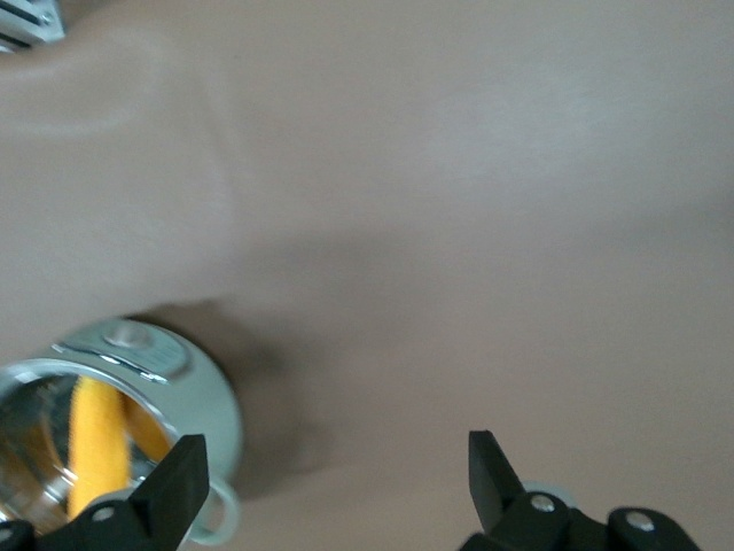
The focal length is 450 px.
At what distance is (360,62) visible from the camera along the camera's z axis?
0.45m

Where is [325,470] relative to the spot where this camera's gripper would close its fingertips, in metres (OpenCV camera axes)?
(-0.043, 0.173, 0.371)

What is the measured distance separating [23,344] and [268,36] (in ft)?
1.51

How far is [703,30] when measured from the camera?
1.361 feet

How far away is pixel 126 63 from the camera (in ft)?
1.51

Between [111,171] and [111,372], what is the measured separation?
229 mm

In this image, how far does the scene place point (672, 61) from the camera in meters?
0.42

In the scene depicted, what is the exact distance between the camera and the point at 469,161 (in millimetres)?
454

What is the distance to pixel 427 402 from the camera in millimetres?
508

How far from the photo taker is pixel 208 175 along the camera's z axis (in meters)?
0.48

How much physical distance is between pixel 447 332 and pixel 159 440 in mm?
334

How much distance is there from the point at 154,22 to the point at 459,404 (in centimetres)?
52.3

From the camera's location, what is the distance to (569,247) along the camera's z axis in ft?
1.52

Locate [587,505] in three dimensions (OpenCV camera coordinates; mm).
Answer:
(254, 266, 513)

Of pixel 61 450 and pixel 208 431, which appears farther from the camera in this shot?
pixel 61 450

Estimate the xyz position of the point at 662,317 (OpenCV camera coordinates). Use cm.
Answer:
(31.1, 4.3, 46.8)

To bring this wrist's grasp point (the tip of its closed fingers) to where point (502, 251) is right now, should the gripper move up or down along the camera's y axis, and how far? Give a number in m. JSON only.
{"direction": "up", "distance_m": 0.087}

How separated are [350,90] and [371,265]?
0.598 feet

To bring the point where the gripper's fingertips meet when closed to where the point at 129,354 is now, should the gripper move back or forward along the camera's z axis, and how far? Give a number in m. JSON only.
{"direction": "forward", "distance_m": 0.245}

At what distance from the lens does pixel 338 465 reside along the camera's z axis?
532 mm

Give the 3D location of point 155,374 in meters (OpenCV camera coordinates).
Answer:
(-0.199, 0.091, 0.410)

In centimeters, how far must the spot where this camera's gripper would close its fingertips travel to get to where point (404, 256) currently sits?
32.9

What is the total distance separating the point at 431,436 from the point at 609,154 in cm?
35.9

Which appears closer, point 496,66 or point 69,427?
point 496,66
